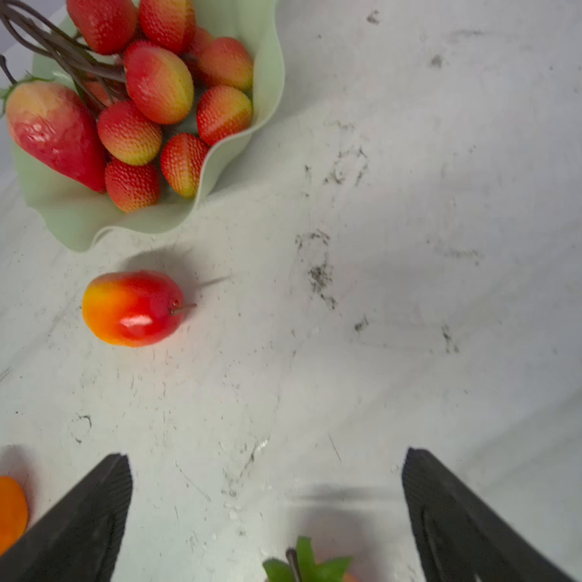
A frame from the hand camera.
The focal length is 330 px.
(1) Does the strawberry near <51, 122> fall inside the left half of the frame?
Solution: yes
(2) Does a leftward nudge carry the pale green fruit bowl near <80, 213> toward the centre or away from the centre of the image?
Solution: away from the centre
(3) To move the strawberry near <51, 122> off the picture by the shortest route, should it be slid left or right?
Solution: left
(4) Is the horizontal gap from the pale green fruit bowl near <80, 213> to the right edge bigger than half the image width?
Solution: yes
